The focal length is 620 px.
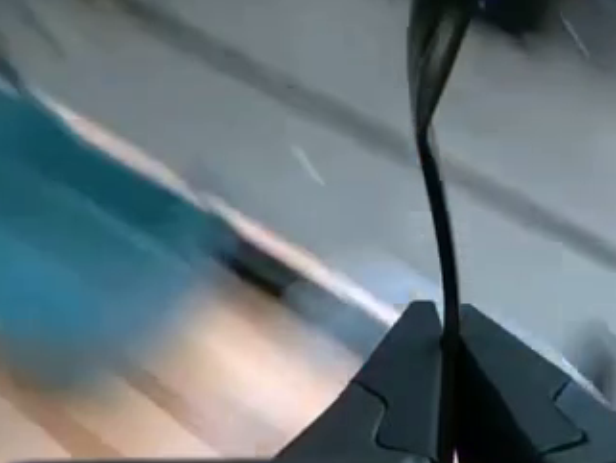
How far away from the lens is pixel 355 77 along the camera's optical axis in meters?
2.292

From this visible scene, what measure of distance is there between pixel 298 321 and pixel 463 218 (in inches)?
57.37

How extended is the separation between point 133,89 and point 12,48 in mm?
450

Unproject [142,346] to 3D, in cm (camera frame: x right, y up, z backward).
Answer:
(-9.0, -6.3, -36.0)

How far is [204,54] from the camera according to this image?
2.287 meters

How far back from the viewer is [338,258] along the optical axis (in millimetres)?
1616

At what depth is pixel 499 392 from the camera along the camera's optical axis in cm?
6.9

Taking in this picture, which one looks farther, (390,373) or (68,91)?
(68,91)

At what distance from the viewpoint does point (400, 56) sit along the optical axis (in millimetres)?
2443

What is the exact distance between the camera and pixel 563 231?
177.8 cm

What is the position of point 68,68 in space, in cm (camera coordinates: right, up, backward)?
(-77.4, 53.5, -213.3)

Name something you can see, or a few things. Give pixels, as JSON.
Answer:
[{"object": "dark spoon", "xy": [434, 50]}]

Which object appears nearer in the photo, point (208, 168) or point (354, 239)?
point (354, 239)

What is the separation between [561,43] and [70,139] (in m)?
2.730

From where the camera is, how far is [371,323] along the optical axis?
387 millimetres

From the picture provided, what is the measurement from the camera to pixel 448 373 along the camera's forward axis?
0.083 m

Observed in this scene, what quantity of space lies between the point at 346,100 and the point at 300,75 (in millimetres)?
209
